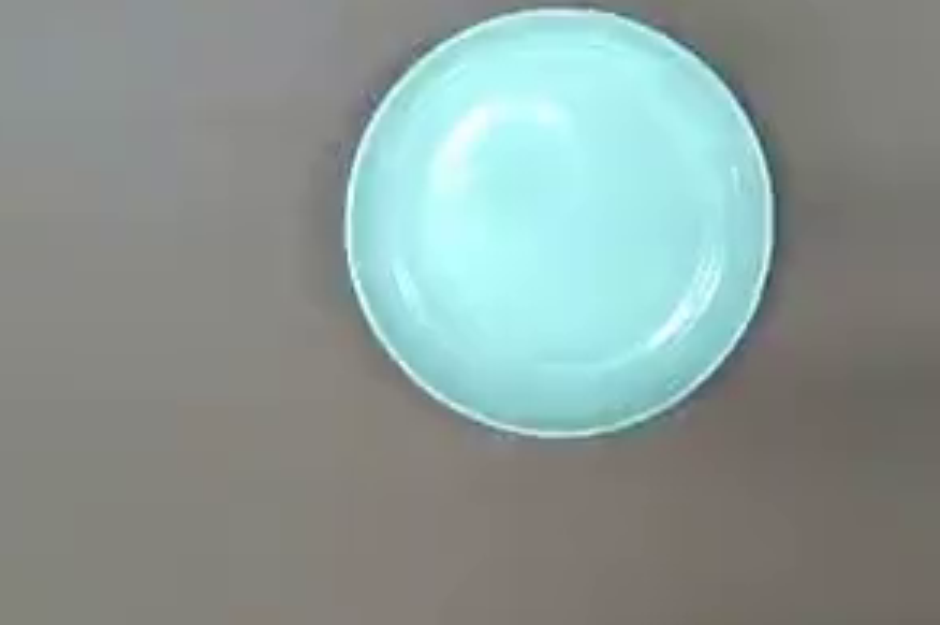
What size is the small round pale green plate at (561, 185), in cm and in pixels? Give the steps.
True span ~ 20.0 cm
Edges: (558, 11), (558, 436)
Span in pixels = 436 - 11 = 425 px
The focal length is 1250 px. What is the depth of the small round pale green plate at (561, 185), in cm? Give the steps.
Distance from the camera = focal length * true span / span in pixels = 1250 * 20.0 / 425 = 58.8 cm
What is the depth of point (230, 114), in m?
0.593
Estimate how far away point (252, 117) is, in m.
0.594
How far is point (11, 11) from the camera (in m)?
0.586
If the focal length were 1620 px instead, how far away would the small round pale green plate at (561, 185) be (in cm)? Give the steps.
Distance from the camera = focal length * true span / span in pixels = 1620 * 20.0 / 425 = 76.2 cm
